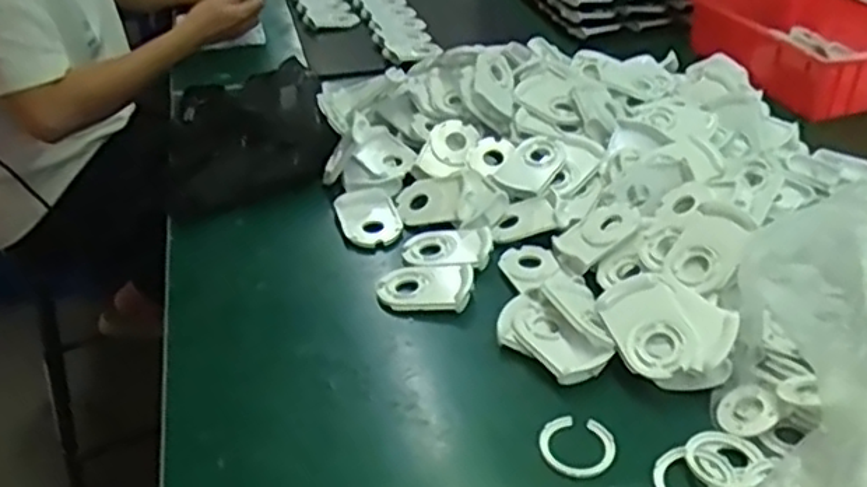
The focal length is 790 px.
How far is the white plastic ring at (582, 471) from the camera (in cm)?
56.0
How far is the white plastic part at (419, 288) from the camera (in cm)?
70.1
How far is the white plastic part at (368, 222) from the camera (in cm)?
80.8
